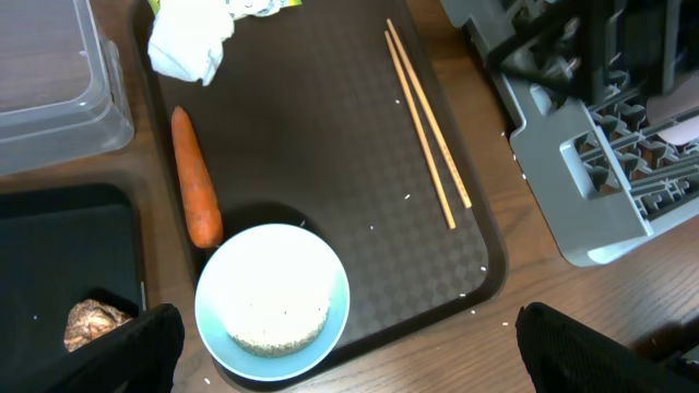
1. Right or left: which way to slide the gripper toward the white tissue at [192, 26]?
left
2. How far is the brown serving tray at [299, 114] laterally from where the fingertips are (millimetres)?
left: 55mm
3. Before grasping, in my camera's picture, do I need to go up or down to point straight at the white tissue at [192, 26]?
up
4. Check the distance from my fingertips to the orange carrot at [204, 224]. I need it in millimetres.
~241mm
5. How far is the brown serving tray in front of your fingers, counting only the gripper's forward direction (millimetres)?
~301mm
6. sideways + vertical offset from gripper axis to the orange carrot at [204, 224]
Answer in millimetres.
left: 125mm / down: 81mm
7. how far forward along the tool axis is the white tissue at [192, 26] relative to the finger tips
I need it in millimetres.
~309mm
